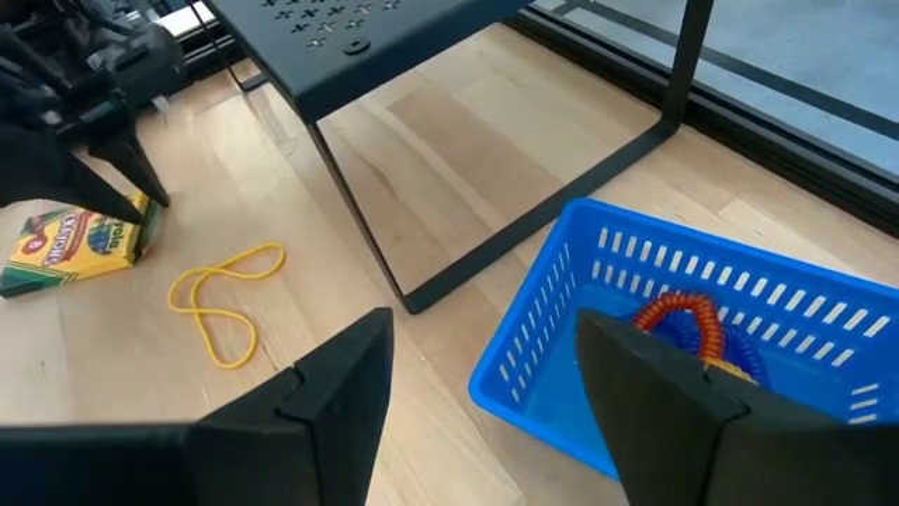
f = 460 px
If this photo were printed and then turned round through a full circle, which side would the blue basket @ 620,257 be on, left or right?
Right.
Measuring sideways from the blue basket @ 620,257, which edge of the frame, right or left, could a ruler reach in the shortest distance?
Right.
From the middle of the image, which direction, left or right, should a sideways sweep go so that it meets the box @ 76,245 on its way to the border?
Left.
